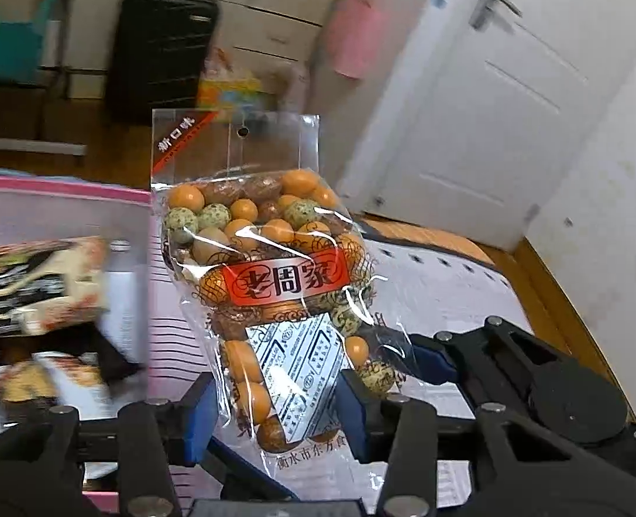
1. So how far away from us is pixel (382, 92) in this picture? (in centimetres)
129 centimetres.
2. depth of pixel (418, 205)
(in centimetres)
163 centimetres.
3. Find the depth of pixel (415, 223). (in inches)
66 inches.
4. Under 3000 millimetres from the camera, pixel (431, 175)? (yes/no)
Yes.
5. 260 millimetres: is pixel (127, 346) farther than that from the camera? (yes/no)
Yes.
